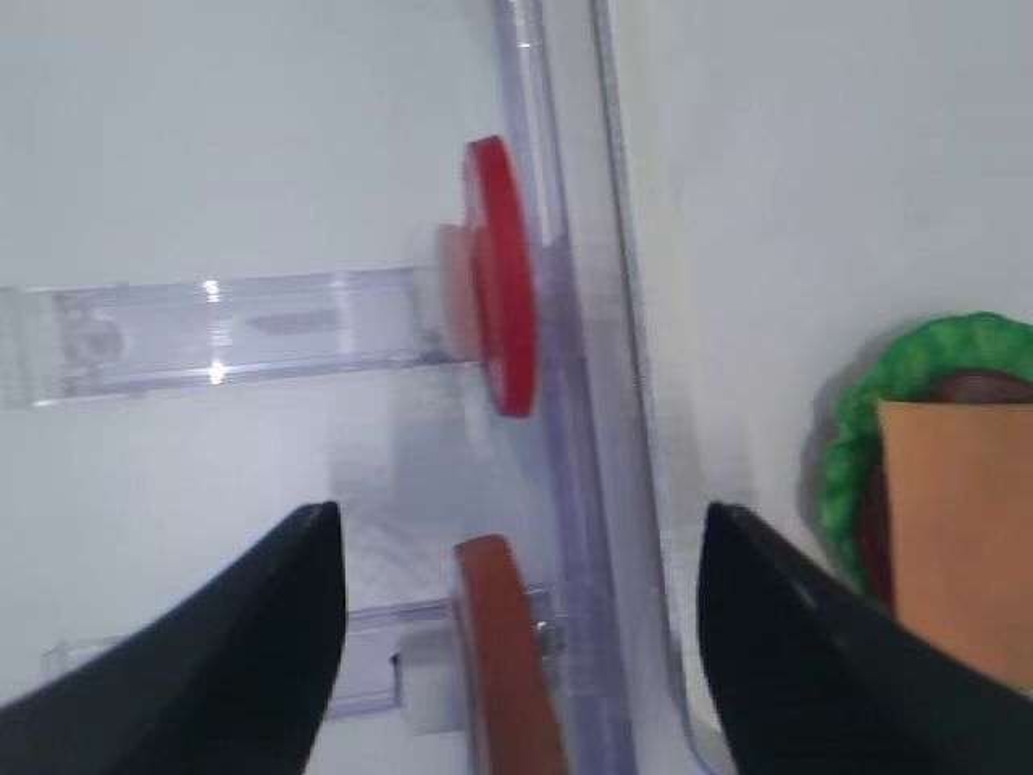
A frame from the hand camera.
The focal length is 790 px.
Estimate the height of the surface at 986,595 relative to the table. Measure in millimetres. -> 53
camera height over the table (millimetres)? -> 273
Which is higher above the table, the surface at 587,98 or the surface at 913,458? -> surface at 913,458
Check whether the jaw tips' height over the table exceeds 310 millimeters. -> No
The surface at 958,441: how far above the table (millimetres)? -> 51
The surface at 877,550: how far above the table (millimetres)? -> 34
